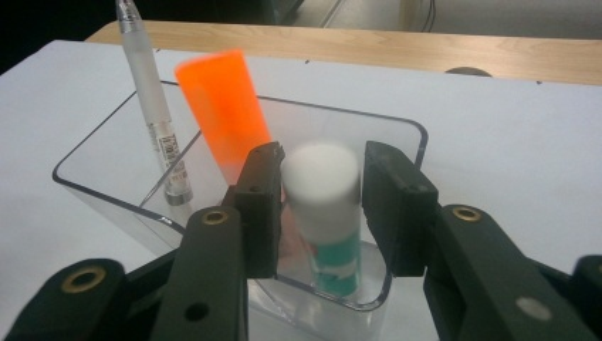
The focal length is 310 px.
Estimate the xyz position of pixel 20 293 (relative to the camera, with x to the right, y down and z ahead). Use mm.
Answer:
(-184, 81, 201)

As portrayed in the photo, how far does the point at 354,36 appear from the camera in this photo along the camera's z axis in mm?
373

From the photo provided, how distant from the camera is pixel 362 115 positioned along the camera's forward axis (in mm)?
107

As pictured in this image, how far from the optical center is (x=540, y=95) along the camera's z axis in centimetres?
24.2

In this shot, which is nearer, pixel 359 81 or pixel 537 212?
pixel 537 212

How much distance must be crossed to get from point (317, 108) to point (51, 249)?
22.6 centimetres

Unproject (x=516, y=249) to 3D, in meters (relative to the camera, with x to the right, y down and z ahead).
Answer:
(0.043, 0.016, 0.060)

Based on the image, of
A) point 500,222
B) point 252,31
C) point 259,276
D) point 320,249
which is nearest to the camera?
point 259,276

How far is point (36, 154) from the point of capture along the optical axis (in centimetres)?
29.1

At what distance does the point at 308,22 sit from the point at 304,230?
6.101 feet

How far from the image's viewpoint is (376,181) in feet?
0.293

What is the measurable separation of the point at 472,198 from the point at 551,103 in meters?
0.115

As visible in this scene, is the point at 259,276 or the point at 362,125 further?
the point at 362,125

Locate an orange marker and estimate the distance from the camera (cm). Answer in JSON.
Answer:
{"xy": [222, 107], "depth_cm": 11.3}

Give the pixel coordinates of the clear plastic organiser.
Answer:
(398, 135)

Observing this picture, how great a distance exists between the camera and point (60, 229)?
0.230 metres

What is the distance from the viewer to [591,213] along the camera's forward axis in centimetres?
17.9

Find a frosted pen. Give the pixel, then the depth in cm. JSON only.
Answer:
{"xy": [152, 107], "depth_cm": 13.9}

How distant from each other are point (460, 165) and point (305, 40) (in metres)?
0.255

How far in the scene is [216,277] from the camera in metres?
0.054
